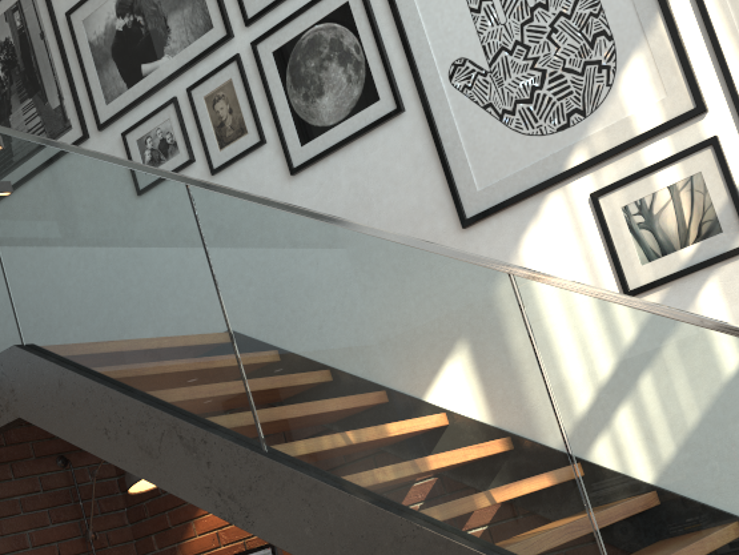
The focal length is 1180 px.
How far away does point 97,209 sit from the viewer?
167 inches

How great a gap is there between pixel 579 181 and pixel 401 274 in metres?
1.20

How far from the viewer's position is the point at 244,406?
12.6 feet

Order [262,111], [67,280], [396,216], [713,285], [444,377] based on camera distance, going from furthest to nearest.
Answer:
[262,111], [396,216], [67,280], [713,285], [444,377]

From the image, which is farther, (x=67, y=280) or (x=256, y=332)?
(x=67, y=280)

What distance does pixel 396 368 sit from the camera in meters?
3.46

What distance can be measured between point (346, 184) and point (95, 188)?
1.18 m

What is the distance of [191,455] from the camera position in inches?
154

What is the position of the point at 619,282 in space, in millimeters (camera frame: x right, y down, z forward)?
(899, 21, 4265)

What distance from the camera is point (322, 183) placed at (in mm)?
5101

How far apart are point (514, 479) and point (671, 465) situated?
1.51 ft

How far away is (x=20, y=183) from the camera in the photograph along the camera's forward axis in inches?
177

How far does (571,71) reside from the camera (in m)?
4.38

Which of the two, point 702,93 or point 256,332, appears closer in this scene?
point 256,332

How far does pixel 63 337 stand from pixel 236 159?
137 cm

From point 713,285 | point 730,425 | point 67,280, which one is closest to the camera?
point 730,425

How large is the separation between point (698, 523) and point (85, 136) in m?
4.04

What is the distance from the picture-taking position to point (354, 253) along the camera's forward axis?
355 cm

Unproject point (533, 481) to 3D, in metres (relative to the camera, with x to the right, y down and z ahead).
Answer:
(0.45, 0.55, 3.19)

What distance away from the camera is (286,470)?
3664 millimetres

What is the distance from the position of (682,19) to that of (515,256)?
1.03 m

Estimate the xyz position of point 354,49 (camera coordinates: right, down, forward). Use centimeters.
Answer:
(-6, -94, 497)

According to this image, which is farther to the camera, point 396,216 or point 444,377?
point 396,216
